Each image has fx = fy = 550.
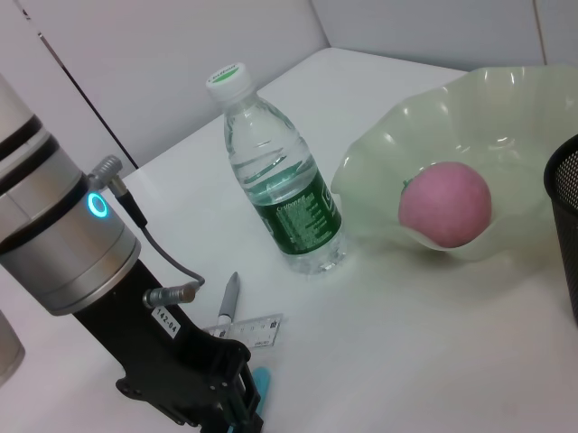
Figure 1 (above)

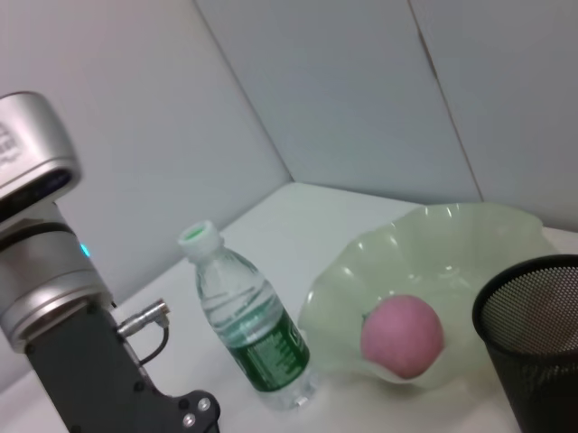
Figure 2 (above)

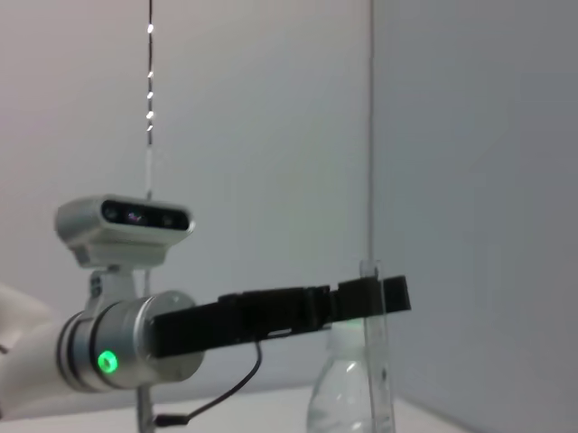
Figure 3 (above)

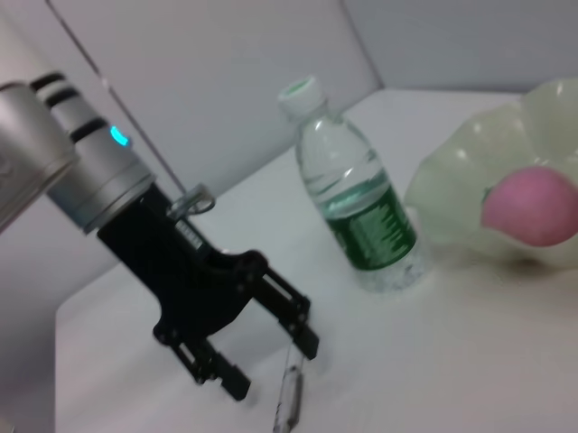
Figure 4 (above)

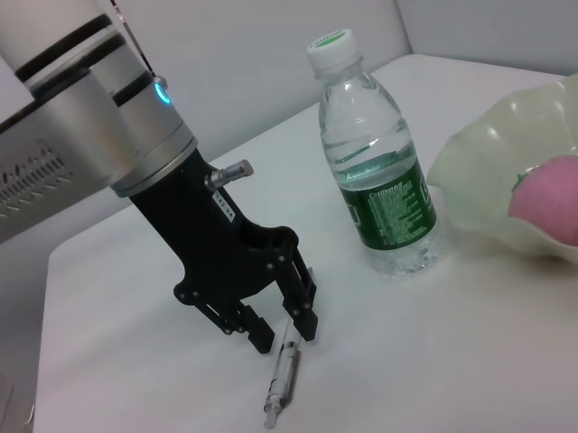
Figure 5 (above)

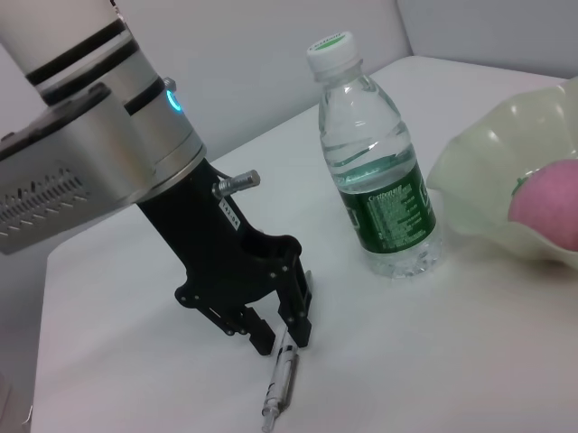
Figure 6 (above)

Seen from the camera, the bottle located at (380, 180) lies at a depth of 36.4 centimetres.
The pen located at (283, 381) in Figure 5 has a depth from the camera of 35.6 centimetres.
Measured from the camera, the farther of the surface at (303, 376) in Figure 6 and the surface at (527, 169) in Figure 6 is the surface at (527, 169) in Figure 6.
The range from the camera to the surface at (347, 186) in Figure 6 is 37.3 centimetres.
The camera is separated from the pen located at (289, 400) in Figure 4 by 37.7 centimetres.
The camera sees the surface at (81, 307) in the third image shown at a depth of 75.5 centimetres.
